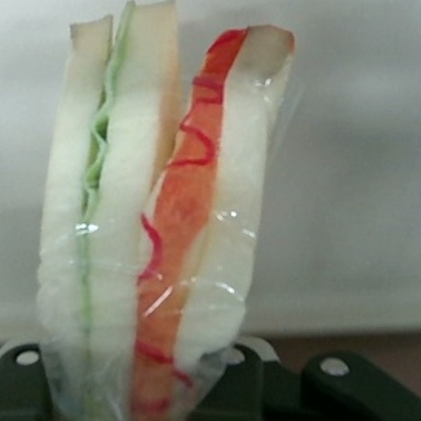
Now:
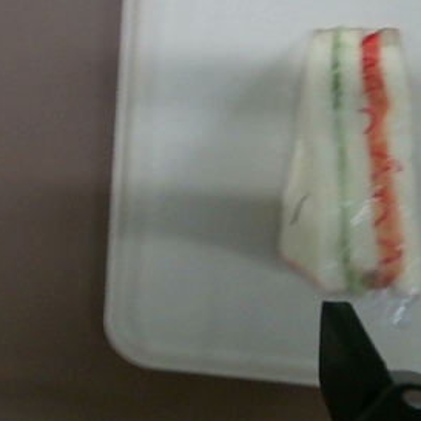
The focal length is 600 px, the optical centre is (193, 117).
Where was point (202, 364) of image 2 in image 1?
[8, 333]
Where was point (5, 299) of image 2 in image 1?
out of view
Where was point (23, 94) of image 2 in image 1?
out of view
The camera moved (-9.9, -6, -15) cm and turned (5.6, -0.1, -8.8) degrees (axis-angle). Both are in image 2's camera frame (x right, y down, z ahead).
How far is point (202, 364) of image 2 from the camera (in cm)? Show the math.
In image 1: (8, 333)
Lens distortion: small
Corrected for the turn = (8, 333) rotated by (-5.6, 0.1, 8.8) degrees = (-35, 369)
Disparity in x = -35 − 202 = -237 px
Pixels from centre = -35 − 193 = -228 px
Depth = (focal length × move right − pixels from centre × move ahead) / disparity = (600 × (-9.9) − (-228) × (-15)) / (-237) = (-5940 − 3420) / (-237) = -9360 / (-237) = 39.5 cm
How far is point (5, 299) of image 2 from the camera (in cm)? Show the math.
In image 1: out of view, so can't triangulate
Depth by eye ≈ 39.2 cm
